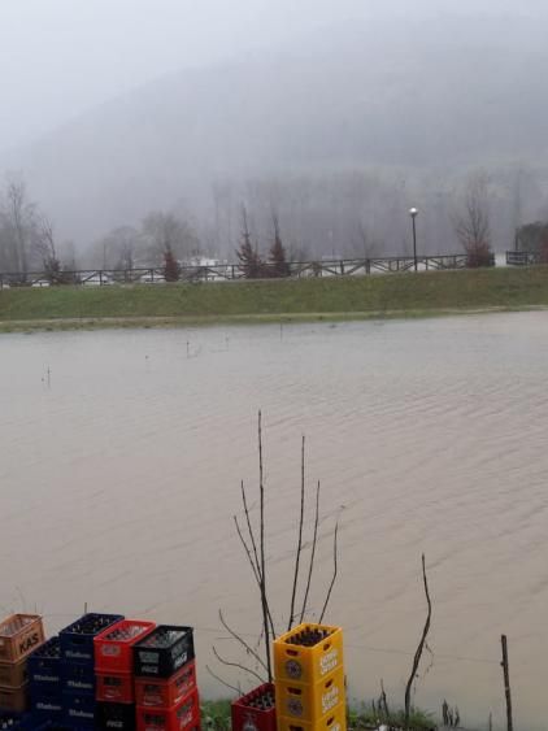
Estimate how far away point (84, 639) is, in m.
5.12
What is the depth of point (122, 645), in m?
4.90
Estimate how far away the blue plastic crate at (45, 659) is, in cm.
519.1
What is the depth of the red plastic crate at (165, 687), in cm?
482.8
